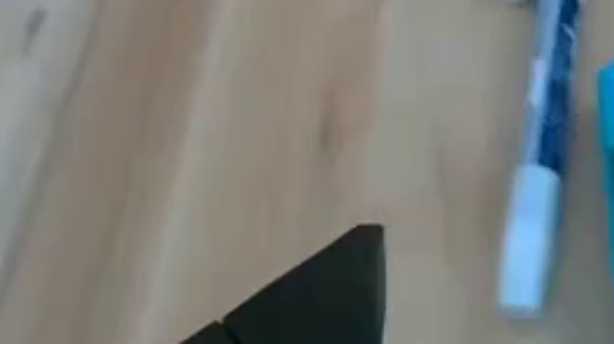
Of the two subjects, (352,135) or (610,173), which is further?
(352,135)

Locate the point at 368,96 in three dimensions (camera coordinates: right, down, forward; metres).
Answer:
(0.015, -0.018, 0.183)

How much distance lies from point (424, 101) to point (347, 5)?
0.04 metres

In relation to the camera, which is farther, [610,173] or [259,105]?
[259,105]

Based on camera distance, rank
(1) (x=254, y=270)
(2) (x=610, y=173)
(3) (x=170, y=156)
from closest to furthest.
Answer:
(2) (x=610, y=173) → (1) (x=254, y=270) → (3) (x=170, y=156)

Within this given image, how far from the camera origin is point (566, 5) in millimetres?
170

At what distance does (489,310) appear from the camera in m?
0.15

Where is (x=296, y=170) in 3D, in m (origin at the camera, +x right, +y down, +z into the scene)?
(-0.002, 0.000, 0.177)

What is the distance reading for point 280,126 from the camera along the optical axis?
18.4cm

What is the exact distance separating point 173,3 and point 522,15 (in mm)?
94

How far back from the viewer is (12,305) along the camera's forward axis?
0.18m

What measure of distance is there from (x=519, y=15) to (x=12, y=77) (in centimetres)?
13.1

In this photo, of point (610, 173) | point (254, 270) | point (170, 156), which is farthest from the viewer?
point (170, 156)

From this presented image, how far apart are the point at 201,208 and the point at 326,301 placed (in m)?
0.10

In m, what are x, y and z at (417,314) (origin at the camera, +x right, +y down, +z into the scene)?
(0.023, 0.029, 0.152)

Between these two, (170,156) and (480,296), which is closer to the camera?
(480,296)

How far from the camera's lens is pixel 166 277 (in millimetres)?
171

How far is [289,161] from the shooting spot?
179 mm

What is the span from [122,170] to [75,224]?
0.01 m

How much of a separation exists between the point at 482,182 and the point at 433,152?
0.045 feet

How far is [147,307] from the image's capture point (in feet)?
0.55

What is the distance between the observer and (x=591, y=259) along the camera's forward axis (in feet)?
0.49

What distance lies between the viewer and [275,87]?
19.0 cm
